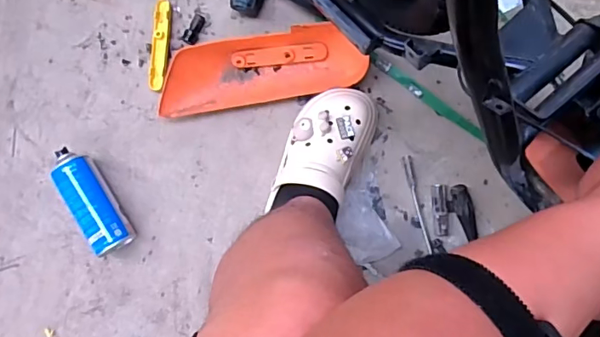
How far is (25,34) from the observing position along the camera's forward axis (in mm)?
867

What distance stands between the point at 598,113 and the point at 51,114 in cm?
81.4

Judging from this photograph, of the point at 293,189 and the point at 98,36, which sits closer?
the point at 293,189

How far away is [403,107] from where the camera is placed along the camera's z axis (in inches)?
30.70

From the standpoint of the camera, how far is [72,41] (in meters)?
0.86

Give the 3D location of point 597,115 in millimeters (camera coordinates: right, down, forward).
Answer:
(280, -50, 453)

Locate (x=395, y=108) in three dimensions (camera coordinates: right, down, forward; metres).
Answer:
(0.155, -0.098, 0.789)

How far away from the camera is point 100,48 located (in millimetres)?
851

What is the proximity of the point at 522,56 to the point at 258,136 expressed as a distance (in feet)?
1.44

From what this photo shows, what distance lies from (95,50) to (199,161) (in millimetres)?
269

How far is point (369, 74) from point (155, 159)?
1.263ft

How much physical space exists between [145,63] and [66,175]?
224mm

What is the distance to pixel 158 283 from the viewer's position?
2.705 ft

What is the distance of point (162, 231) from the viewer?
82.4cm

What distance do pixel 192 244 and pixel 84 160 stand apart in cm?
22.2

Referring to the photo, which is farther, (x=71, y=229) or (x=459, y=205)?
(x=71, y=229)

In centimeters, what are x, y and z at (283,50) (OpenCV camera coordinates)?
(-2.6, -19.1, 78.6)

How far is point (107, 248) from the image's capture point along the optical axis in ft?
2.57

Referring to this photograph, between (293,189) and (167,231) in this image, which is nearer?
(293,189)

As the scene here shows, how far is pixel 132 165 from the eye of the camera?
0.83 meters

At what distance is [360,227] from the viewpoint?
0.79 m
